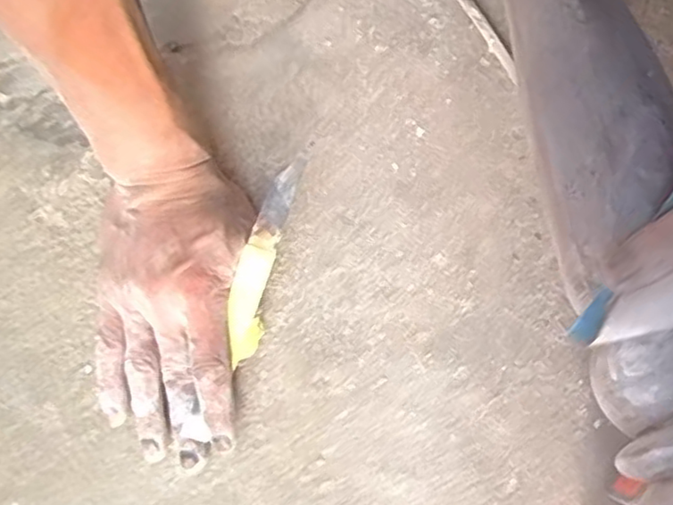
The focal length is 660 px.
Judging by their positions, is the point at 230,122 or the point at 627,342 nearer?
the point at 627,342

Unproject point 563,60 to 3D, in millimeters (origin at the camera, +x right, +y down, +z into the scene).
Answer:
(101, -85, 292)

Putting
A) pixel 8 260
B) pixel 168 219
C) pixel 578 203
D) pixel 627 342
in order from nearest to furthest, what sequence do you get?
pixel 627 342
pixel 578 203
pixel 168 219
pixel 8 260

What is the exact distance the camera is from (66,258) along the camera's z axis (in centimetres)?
41.0

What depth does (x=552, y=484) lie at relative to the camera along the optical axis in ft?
1.260

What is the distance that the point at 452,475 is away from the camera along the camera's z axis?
38.5 centimetres

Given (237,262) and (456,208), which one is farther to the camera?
(456,208)

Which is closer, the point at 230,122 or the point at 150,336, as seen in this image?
the point at 150,336

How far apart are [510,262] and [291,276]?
0.452 ft

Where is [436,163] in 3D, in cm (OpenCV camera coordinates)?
(6.5, -5.8, 42.9)

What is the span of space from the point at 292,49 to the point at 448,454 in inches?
11.01

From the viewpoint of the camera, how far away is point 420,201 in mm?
423

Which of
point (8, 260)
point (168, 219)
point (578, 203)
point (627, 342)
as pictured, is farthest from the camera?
point (8, 260)

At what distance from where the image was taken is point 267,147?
0.428 metres

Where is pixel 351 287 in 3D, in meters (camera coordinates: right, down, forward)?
(0.009, 0.022, 0.409)

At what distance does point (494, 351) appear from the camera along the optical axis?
400 millimetres

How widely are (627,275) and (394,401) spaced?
7.71 inches

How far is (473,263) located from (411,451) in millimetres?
120

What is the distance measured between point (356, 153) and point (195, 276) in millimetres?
137

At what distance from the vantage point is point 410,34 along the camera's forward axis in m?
0.449

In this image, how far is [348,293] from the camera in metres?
0.408

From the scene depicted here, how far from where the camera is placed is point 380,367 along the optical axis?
398 mm

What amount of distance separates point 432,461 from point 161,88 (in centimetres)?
25.8
